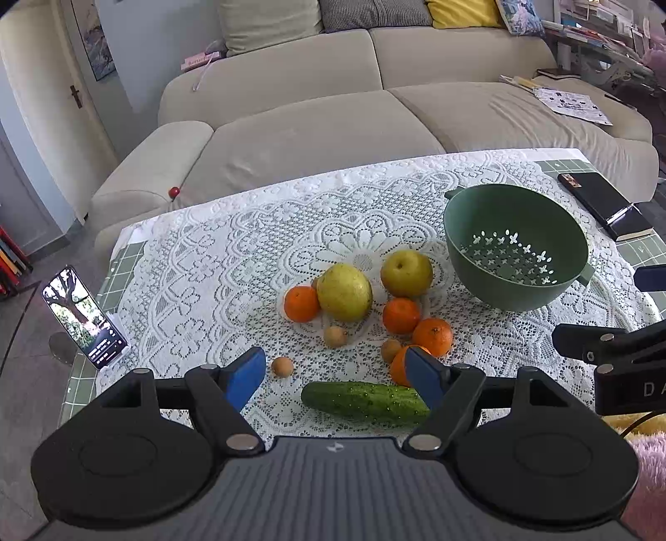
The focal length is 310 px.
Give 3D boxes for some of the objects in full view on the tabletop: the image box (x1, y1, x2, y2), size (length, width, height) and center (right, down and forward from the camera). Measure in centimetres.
small brown longan: [271, 356, 294, 378]; [2.3, 1.9, 1.9]; [-5.6, 11.2, 33.9] cm
small brown longan: [323, 326, 348, 349]; [2.7, 2.0, 2.3]; [0.4, 8.0, 35.2] cm

